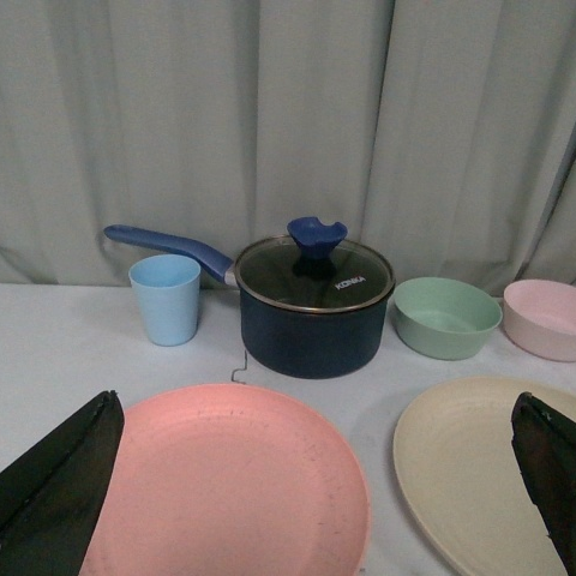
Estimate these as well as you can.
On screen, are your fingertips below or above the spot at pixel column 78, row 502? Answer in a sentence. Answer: The fingertips appear above the spot at pixel column 78, row 502 in the shot.
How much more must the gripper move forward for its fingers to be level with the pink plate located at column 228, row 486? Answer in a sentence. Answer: For the fingertips to be even with the pink plate located at column 228, row 486, the arm must advance 0.177 meters.
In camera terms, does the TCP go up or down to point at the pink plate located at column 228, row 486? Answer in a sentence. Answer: The gripper, to aim squarely at the pink plate located at column 228, row 486, must move in the image down.
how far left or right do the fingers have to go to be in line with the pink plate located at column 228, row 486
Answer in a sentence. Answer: The lateral move that lines the hand up with the pink plate located at column 228, row 486 is 0.037 meters to the left.
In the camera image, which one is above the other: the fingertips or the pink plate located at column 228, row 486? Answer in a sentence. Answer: In the camera image, the fingertips are above the pink plate located at column 228, row 486.
